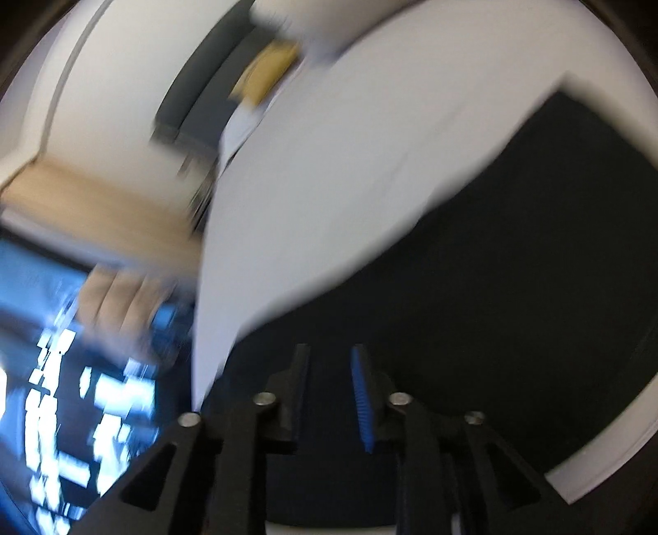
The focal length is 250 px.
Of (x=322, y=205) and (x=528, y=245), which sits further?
(x=322, y=205)

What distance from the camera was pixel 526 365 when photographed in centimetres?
10.5

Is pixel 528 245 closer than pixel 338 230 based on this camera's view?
Yes

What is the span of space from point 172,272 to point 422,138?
1.836 meters

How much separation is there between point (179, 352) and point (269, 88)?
1652mm

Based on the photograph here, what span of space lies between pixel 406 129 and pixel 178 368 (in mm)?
1644

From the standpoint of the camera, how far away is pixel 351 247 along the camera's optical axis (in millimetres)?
287

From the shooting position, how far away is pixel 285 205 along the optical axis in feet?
1.523

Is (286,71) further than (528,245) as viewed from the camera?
Yes

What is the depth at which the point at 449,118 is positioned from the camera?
22.7cm

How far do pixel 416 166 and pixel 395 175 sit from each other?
29 millimetres

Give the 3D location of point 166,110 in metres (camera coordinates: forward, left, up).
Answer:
(1.310, 1.247, 1.329)

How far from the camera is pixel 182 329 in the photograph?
1476 millimetres

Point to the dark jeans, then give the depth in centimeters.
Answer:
(513,267), 13.2 centimeters

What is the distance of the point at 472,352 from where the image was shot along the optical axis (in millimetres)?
133

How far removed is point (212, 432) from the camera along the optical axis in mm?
72

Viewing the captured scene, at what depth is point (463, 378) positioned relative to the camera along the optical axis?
0.130 meters

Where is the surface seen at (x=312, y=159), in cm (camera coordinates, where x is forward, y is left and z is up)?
(44.7, 3.1, 23.6)
